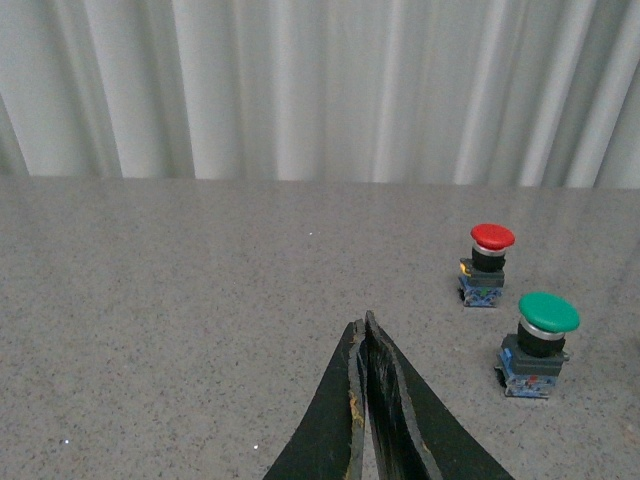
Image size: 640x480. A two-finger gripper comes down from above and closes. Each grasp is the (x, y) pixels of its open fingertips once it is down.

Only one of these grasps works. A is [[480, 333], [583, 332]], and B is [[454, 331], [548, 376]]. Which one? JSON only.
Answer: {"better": "A", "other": "slips"}

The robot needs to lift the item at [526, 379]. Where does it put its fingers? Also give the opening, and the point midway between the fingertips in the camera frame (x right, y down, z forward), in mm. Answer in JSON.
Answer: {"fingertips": [[495, 323], [584, 358]], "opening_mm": 60, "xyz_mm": [156, 67, 284]}

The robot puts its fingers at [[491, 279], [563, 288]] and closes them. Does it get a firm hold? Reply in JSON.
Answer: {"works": false, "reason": "misses"}

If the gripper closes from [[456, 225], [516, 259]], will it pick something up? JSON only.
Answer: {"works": false, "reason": "slips"}

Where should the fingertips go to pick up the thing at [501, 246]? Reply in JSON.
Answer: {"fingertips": [[456, 242], [524, 282]]}

